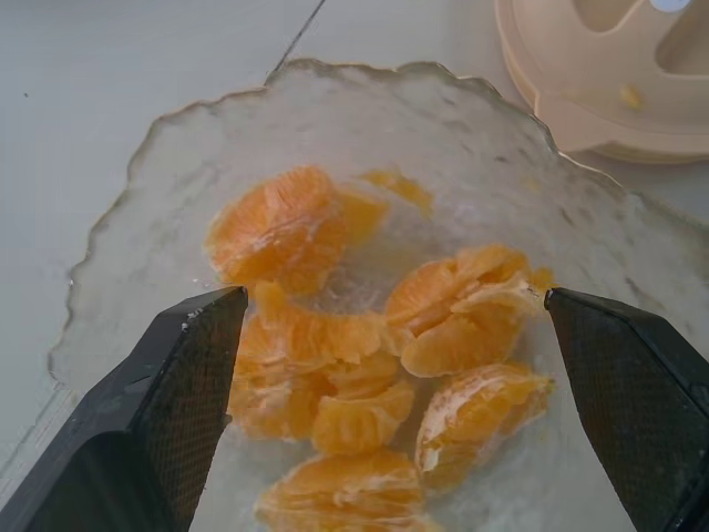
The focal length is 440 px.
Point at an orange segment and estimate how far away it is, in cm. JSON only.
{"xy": [489, 401], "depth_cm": 14.0}
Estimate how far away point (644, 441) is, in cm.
6.8
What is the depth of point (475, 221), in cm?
17.0
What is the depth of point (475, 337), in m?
0.149
